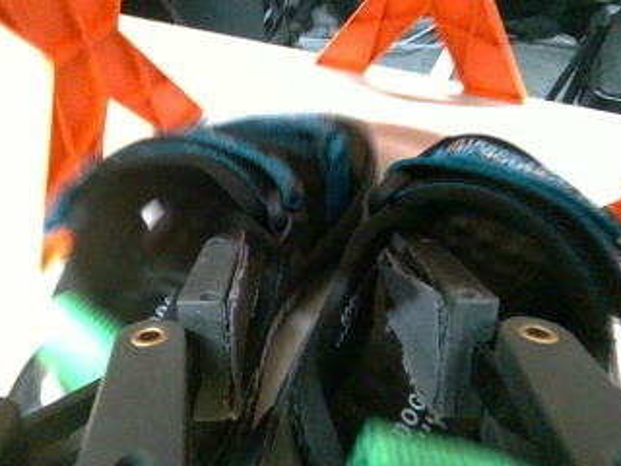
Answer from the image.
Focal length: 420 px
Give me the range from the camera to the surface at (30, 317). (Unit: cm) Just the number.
16.5
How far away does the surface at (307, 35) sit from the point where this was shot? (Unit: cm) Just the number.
162.4
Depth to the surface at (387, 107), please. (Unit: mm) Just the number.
282
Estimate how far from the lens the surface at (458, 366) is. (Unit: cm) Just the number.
7.9
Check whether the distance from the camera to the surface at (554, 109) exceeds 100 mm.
yes
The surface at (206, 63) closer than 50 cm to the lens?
yes
